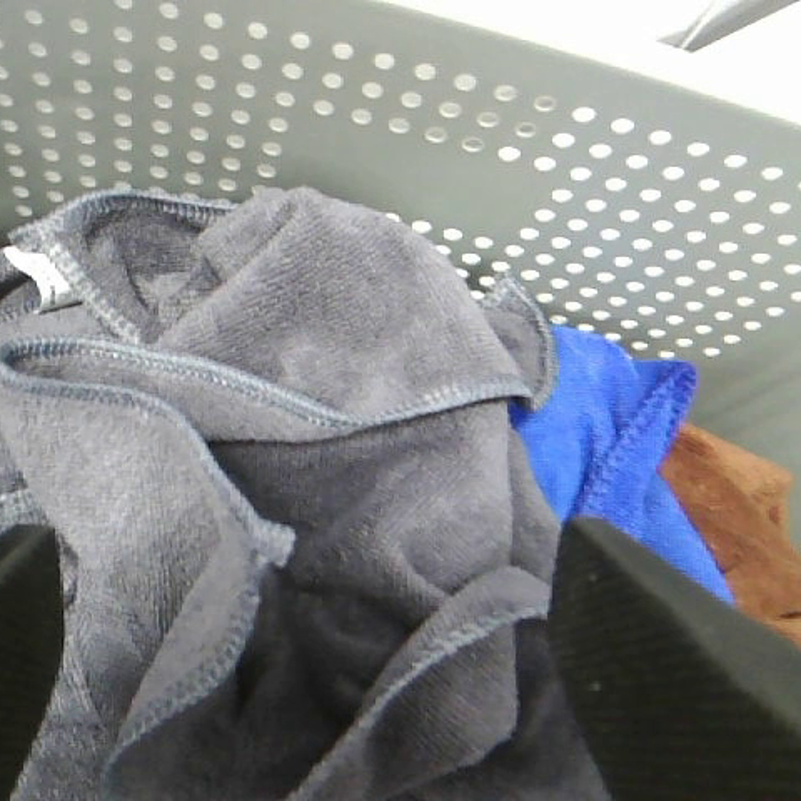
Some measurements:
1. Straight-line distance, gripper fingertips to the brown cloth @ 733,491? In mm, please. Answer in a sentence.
The separation between the fingertips and the brown cloth @ 733,491 measures 200 mm.
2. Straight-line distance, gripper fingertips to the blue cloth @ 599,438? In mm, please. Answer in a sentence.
The separation between the fingertips and the blue cloth @ 599,438 measures 154 mm.
